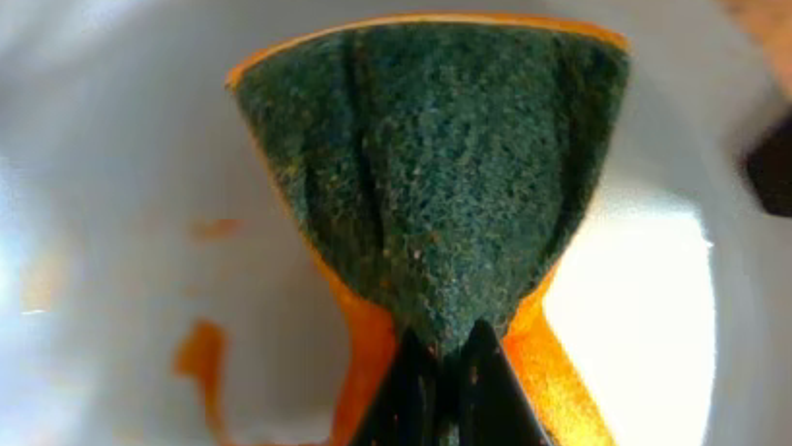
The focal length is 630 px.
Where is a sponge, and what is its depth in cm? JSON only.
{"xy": [428, 117], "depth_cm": 9.4}
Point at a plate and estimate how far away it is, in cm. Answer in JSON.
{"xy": [62, 223], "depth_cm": 13.2}
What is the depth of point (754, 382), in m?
0.170
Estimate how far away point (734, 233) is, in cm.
16.4
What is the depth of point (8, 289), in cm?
12.3
